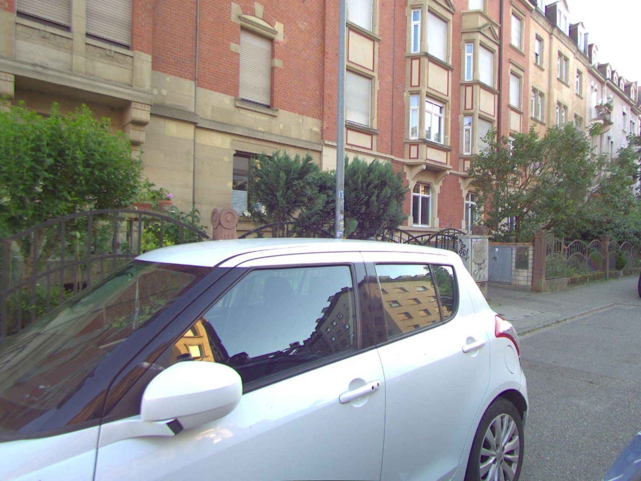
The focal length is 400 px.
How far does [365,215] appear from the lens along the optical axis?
269 inches

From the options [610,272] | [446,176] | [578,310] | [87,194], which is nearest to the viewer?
[87,194]

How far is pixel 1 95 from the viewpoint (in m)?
3.60

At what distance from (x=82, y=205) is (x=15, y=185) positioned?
74cm

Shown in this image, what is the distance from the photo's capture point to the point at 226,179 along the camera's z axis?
11.6 m

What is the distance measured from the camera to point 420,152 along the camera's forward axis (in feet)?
54.4

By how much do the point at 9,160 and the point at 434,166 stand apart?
16.1 m

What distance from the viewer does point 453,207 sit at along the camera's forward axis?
62.6 feet

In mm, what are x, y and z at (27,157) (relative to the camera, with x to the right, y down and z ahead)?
(-2644, -726, 3670)

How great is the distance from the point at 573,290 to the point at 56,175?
12855 mm

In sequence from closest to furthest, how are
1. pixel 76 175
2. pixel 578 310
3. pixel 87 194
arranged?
1. pixel 76 175
2. pixel 87 194
3. pixel 578 310

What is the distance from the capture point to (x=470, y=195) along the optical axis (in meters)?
20.5

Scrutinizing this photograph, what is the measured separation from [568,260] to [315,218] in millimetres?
12475

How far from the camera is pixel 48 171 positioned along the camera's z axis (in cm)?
403

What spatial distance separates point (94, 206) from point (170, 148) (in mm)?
6101

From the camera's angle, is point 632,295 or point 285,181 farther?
point 632,295

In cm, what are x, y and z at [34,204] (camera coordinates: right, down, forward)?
(-276, -34, 391)

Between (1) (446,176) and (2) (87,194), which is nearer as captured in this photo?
(2) (87,194)

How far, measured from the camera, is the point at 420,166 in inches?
657

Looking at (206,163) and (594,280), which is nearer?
(206,163)

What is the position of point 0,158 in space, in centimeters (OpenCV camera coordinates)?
(-285, -71, 363)

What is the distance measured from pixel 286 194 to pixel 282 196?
0.10 m

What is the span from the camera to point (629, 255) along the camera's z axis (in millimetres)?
18473
